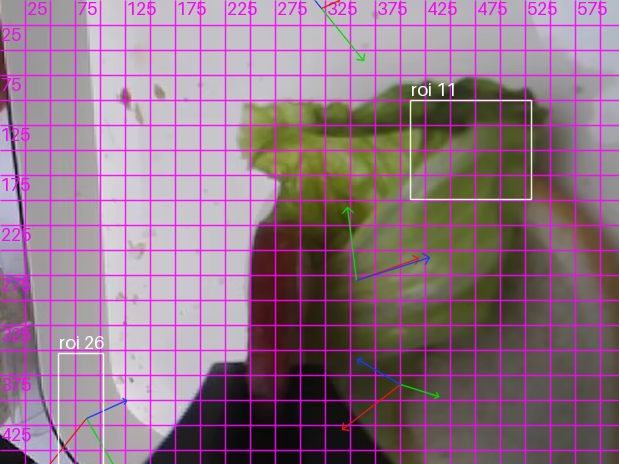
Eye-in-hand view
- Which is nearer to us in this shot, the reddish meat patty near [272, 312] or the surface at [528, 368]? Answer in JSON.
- {"answer": "reddish meat patty near [272, 312]"}
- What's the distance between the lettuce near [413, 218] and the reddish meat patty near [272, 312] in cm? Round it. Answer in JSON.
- {"answer_cm": 3}
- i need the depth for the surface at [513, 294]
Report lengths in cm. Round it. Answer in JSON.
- {"answer_cm": 13}
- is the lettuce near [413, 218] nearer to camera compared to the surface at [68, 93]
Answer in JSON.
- {"answer": true}
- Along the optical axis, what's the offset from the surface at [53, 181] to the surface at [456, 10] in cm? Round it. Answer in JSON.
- {"answer_cm": -8}
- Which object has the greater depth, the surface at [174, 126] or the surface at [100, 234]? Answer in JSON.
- {"answer": "surface at [100, 234]"}
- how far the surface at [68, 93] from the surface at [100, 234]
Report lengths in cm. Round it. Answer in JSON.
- {"answer_cm": 5}
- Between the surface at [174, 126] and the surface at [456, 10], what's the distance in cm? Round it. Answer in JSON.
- {"answer_cm": 9}
